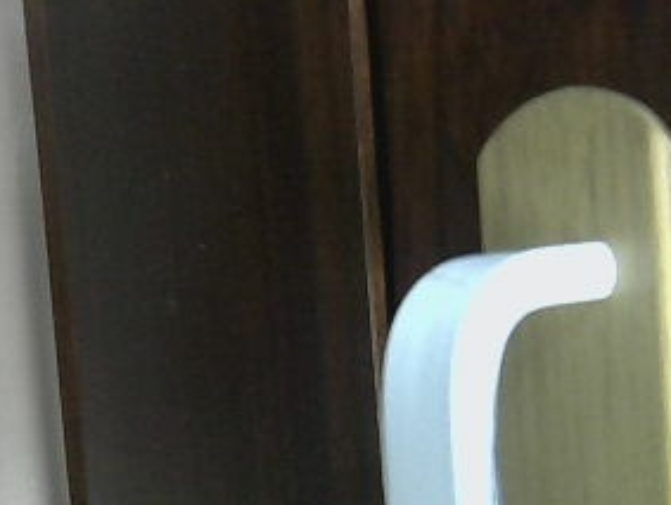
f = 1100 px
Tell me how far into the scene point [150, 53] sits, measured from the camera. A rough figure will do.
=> 228mm
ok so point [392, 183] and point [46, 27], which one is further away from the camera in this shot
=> point [46, 27]
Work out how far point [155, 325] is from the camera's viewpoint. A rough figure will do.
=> 231mm
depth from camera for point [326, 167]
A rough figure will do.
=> 192mm
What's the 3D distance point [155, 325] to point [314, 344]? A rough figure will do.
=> 48mm
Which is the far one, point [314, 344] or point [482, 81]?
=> point [314, 344]
